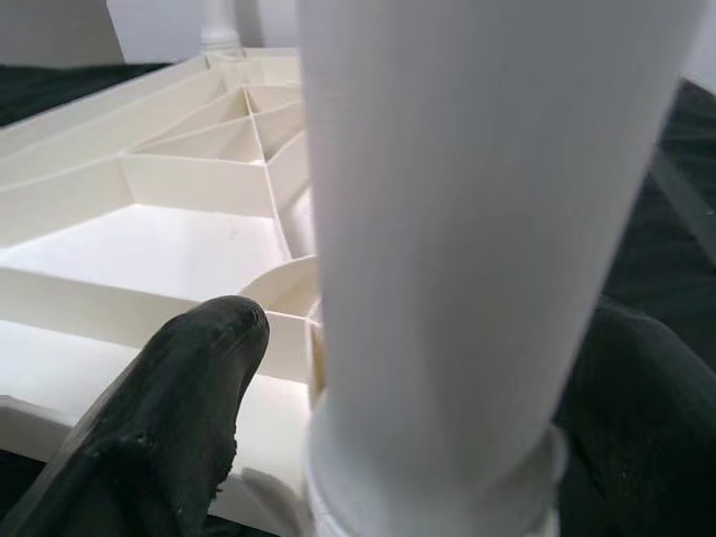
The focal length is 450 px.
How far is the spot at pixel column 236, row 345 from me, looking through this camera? around 7.9 centimeters
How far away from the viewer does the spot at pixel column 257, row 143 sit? around 30.9 centimeters
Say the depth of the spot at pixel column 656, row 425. around 6.2 centimeters
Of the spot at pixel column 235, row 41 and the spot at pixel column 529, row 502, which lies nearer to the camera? the spot at pixel column 529, row 502
